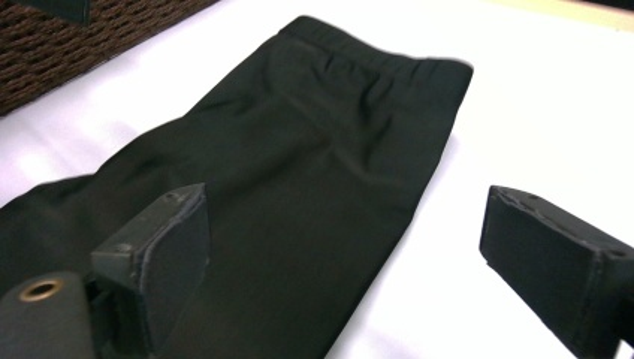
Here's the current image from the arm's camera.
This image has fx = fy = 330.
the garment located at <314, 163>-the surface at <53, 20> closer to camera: garment located at <314, 163>
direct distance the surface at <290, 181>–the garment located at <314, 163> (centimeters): 2.2
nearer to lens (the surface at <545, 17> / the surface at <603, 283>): surface at <603, 283>
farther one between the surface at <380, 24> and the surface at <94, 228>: surface at <380, 24>
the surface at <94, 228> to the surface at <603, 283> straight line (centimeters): 25.6
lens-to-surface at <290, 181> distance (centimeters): 22.0
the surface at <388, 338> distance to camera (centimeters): 16.8
